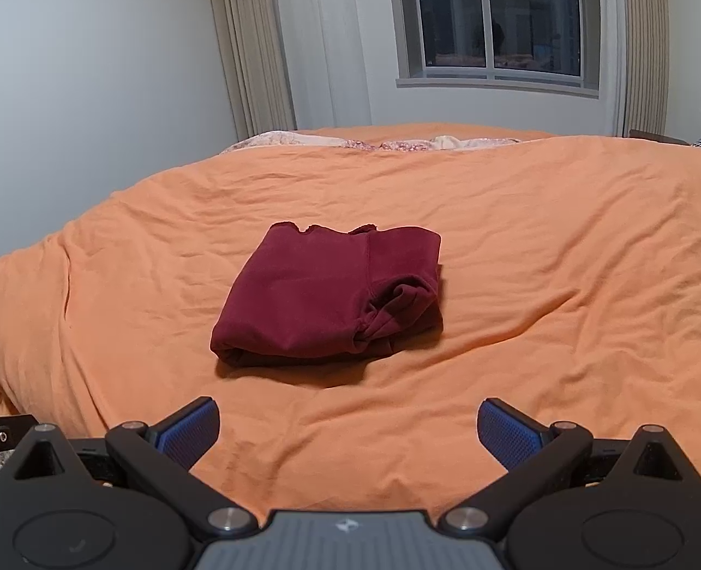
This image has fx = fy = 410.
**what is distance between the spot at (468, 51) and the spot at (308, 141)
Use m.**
2.62

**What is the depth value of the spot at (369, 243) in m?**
0.57

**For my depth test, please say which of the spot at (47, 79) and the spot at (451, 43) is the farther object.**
spot at (451, 43)

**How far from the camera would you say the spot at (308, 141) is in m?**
1.07

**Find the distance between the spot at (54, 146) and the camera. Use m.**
1.54

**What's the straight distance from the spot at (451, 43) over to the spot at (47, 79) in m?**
2.92

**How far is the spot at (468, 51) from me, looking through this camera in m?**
2.87

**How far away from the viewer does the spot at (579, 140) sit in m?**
0.81

